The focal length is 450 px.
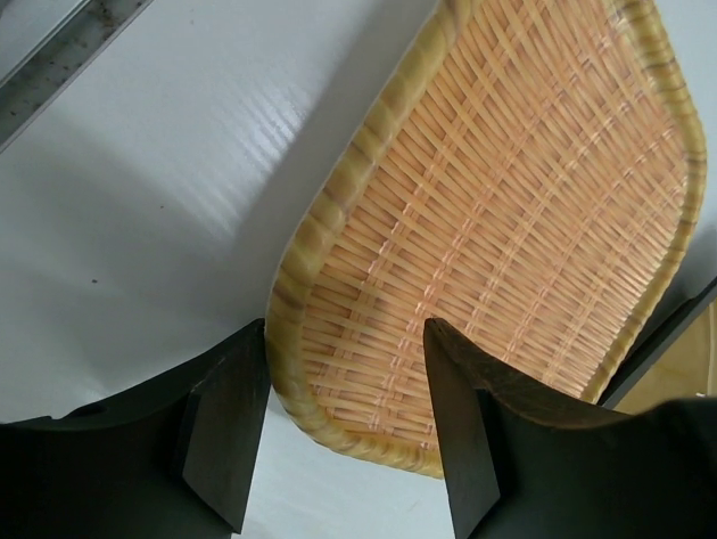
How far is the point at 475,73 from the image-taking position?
147 mm

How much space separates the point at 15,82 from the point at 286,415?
12.3cm

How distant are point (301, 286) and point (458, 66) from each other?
0.284 ft

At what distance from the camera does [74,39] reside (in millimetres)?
102

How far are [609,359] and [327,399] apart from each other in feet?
0.56

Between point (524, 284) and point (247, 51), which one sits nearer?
point (247, 51)

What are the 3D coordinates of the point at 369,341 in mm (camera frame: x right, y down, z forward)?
(4, 25, 154)

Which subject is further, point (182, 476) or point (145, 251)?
point (145, 251)

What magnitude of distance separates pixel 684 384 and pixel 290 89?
353 mm

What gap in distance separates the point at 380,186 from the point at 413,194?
0.53 inches

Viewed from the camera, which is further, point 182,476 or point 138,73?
point 138,73

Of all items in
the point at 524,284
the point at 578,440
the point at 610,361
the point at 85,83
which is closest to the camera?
the point at 578,440

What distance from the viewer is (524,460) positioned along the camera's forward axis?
57mm

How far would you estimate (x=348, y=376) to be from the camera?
0.502 feet

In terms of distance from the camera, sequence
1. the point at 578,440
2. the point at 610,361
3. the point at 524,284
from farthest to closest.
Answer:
1. the point at 610,361
2. the point at 524,284
3. the point at 578,440

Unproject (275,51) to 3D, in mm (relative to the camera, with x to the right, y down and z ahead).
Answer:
(-22, -59, 122)

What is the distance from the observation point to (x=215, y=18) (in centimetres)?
11.2

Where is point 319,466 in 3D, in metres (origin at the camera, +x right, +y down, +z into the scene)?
(-0.016, 0.079, 0.176)

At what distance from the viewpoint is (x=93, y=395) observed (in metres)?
0.13

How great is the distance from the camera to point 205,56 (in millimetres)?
114

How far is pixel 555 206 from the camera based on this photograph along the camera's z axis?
186 mm

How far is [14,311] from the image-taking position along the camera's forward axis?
110 millimetres

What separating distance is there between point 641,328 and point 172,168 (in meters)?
0.25
